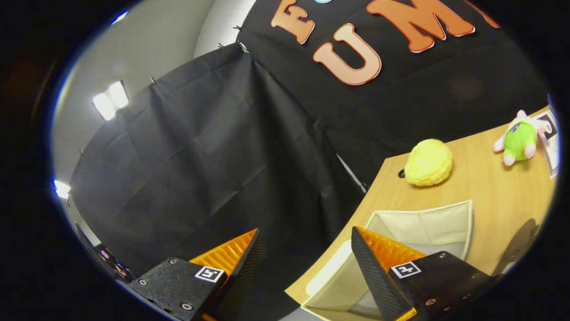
Query: Which is at less depth: the yellow plush toy at pixel <428, 162> or the surface at <388, 42>?
(A) the surface at <388, 42>
(B) the yellow plush toy at pixel <428, 162>
Result: B
Query: If you stretched a string from the storage box at pixel <424, 226> straight to the surface at <298, 206>, how long would it be?
(A) 35.8cm
(B) 9.3cm
(C) 18.3cm
(D) 70.2cm
Result: D
Query: As seen in the photo, which lies farther from the camera: the storage box at pixel <424, 226> or the surface at <298, 206>?
(A) the surface at <298, 206>
(B) the storage box at pixel <424, 226>
Result: A
Query: How far back from the lens is the surface at <300, 44>?
(A) 33.6cm
(B) 337.4cm
(C) 156.4cm
(D) 72.5cm
Result: D
